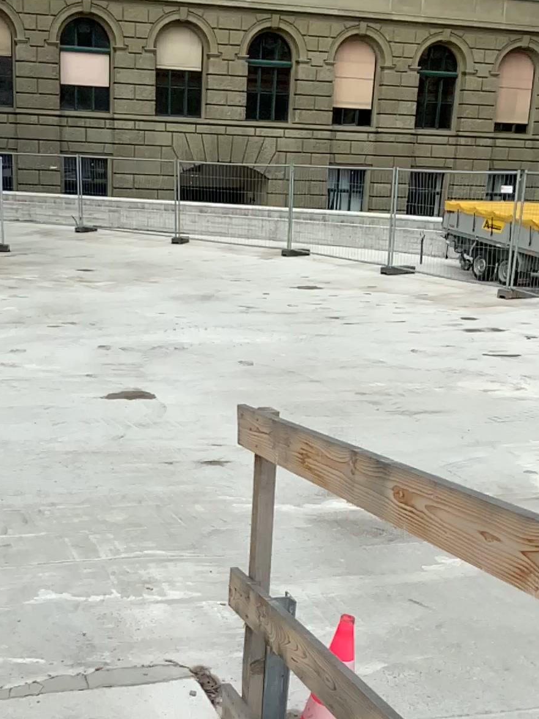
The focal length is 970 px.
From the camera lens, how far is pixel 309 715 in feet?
10.1

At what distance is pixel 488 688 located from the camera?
11.6 ft

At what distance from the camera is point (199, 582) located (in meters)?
4.33

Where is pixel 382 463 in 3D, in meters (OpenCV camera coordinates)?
(0.24, 0.22, 2.03)

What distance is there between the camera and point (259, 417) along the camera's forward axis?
2831mm

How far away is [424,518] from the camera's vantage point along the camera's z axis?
6.03ft

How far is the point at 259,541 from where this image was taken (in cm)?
301

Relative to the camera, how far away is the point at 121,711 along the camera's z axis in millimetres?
3123

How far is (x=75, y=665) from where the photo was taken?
11.4 feet

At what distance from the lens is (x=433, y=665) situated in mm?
3676
